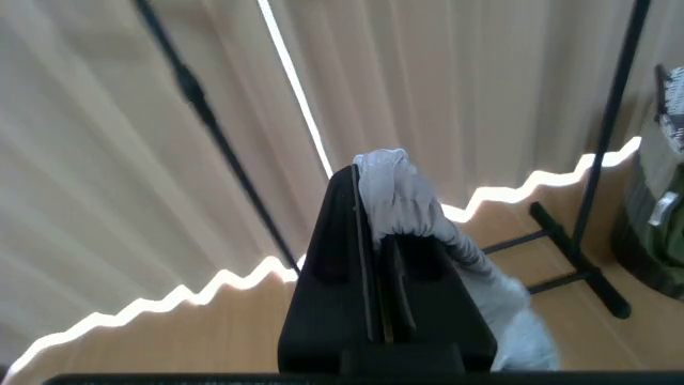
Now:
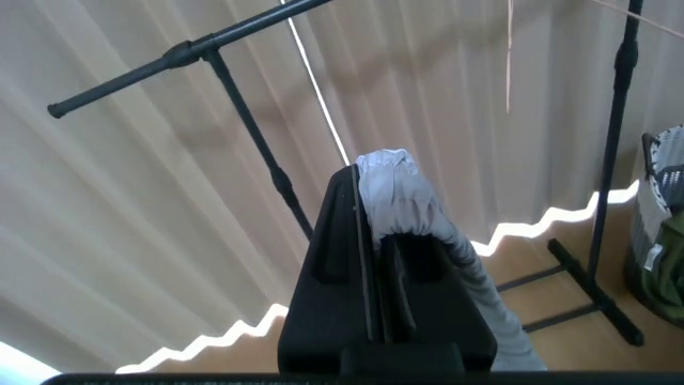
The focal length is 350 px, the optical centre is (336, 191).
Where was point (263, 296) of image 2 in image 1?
[209, 262]
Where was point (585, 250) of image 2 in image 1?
[570, 216]
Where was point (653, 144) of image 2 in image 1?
[665, 81]
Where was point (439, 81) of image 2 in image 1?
out of view
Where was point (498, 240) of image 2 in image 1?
[476, 205]
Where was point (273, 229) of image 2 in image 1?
[210, 175]
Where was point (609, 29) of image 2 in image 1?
out of view
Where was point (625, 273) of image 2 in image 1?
[613, 240]
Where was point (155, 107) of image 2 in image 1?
out of view
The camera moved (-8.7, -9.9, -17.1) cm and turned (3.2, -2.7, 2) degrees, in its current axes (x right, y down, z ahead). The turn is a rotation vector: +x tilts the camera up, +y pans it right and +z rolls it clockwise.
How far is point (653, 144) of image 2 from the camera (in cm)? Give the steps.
In image 1: (665, 81)
Lens distortion: small
Without the rotation = (665, 81) rotated by (-3.2, 2.7, -2) degrees = (687, 86)
Shift in y = 86 - 144 = -58 px
Pixels from centre = 86 - 191 = -105 px
Depth = (focal length · move down - pixels from centre · move ahead) / shift = (350 · (-9.9) - (-105) · (-17.1)) / (-58) = (-3465 - 1795.5) / (-58) = -5260.5 / (-58) = 90.7 cm
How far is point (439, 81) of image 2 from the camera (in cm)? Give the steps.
In image 1: out of view, so can't triangulate
Depth ≈ 90.6 cm
